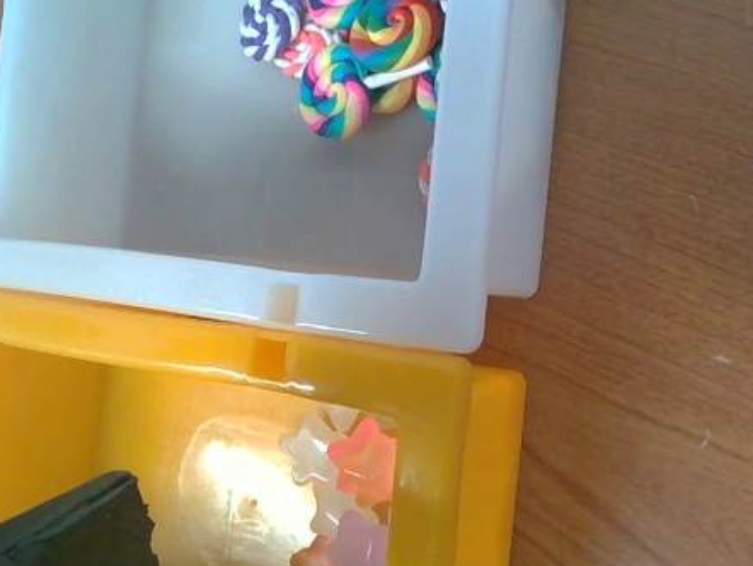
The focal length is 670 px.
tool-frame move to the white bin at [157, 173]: left by 0.108 m, up by 0.009 m, forward by 0.145 m
